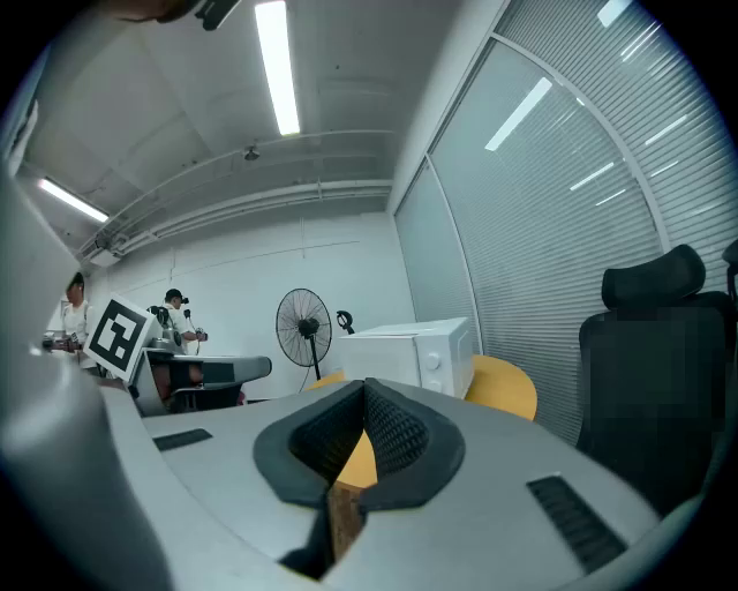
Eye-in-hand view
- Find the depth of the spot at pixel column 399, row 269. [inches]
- 93.2 inches
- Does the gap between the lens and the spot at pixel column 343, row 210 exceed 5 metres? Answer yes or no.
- No
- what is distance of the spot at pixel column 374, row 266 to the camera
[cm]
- 245.5 centimetres
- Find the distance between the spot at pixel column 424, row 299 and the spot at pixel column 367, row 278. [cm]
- 87.4 centimetres
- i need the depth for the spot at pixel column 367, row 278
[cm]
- 241.0 centimetres
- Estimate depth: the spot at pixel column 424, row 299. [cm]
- 186.7 centimetres
